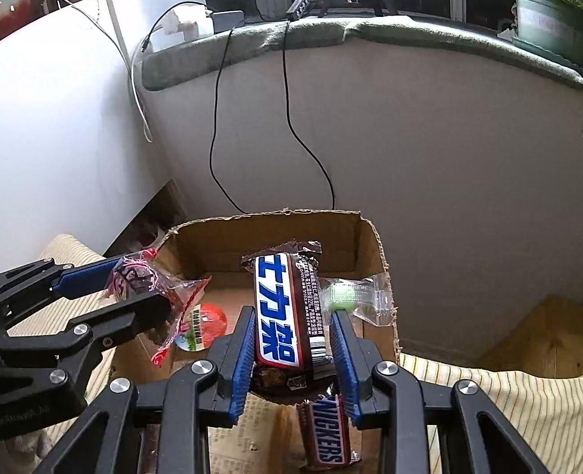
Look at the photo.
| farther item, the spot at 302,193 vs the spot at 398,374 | the spot at 302,193 |
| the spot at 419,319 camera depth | 0.637m |
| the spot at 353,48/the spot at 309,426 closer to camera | the spot at 309,426 |
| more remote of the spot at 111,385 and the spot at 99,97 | the spot at 99,97 |
